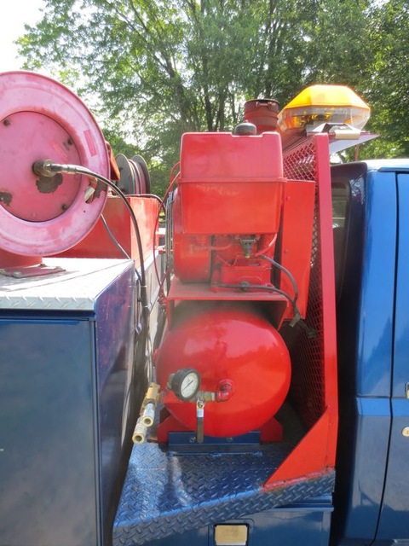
How long is the compressor pump at pixel (233,281) at its longest point?
About 2.9 ft
What's the distance to the gauge dial at pixel (186,383) from the camera position?
About 4.2 ft
the compressor pump at pixel (233,281) broader than 2 ft
No
Could you tell me whether the gauge dial at pixel (186,383) would fit into a gap 0.14 ft wide?
No
